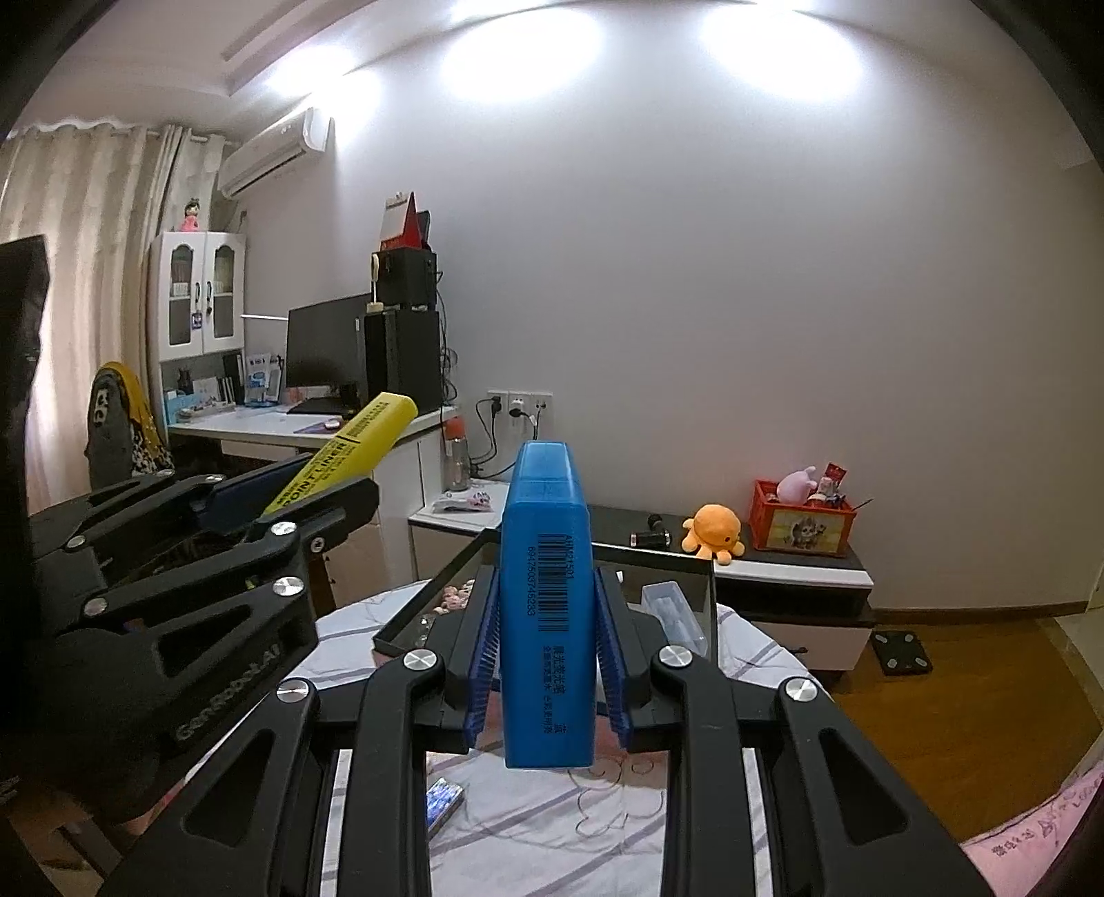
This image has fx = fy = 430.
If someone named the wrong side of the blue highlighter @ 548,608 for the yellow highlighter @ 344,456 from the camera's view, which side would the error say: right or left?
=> right
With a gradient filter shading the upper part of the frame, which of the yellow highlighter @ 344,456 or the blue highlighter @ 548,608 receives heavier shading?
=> the yellow highlighter
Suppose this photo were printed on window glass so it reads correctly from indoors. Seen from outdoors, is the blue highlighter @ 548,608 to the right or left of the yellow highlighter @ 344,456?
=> left
